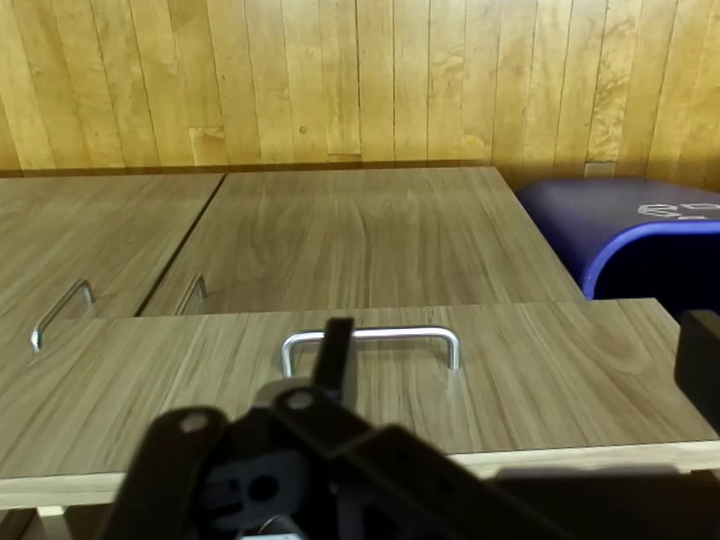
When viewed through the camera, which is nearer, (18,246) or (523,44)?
(18,246)

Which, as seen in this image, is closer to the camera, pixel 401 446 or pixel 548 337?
pixel 401 446

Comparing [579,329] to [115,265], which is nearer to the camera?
[579,329]

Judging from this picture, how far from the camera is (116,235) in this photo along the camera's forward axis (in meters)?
0.74

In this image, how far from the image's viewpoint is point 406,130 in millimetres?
1039

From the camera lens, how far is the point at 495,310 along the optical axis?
0.43 m

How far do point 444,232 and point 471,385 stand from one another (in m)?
0.40

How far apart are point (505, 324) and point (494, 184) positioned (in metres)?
0.52

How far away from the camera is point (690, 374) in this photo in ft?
0.49

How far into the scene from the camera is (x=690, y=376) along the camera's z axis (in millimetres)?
149

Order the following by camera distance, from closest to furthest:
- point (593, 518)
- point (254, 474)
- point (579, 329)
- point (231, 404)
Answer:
1. point (593, 518)
2. point (254, 474)
3. point (231, 404)
4. point (579, 329)

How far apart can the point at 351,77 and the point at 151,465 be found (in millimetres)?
966

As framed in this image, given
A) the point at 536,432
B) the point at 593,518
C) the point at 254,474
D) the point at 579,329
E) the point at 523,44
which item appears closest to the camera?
the point at 593,518

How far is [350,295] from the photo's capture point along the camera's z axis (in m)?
0.60

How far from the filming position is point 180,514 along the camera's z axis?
89 mm

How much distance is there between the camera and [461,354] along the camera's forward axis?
38.7cm

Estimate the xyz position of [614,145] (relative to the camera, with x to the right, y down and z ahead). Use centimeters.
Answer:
(45.6, -22.3, 105.2)

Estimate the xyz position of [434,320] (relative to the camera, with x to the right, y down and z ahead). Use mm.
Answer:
(53, 36, 424)

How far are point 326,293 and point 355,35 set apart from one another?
54.5 cm

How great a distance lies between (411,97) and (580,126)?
0.992ft

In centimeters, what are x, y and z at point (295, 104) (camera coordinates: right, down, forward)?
(-10.7, -27.6, 101.9)

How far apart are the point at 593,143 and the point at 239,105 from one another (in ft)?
2.03

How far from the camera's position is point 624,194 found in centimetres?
85.3
